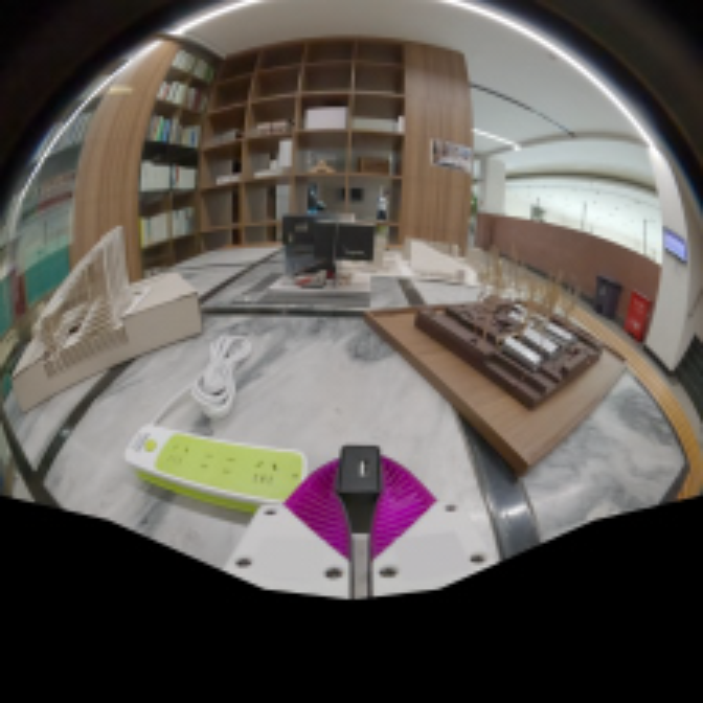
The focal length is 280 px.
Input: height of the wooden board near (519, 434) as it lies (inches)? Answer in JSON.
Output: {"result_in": 0.9}
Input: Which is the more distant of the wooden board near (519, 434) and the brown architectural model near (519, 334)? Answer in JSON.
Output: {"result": "brown architectural model"}
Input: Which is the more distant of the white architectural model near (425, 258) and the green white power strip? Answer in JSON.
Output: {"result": "white architectural model"}
